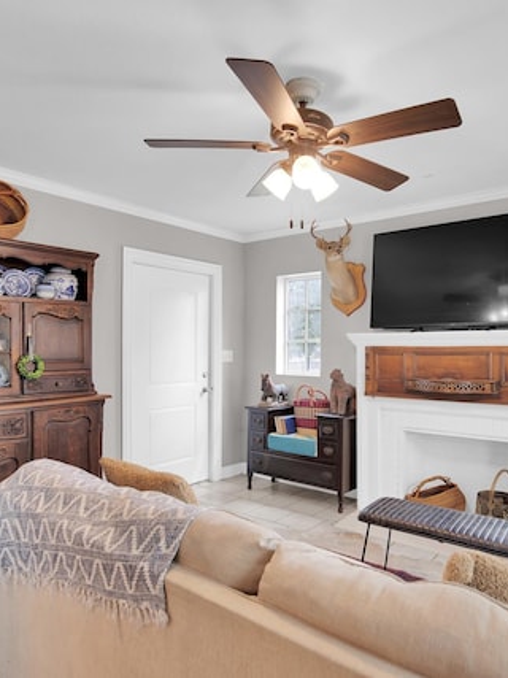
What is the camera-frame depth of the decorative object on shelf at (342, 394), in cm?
409.4
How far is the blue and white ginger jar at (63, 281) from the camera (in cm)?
335.4
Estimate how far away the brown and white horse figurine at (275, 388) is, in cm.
471.5
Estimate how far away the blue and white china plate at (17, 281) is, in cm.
312.9
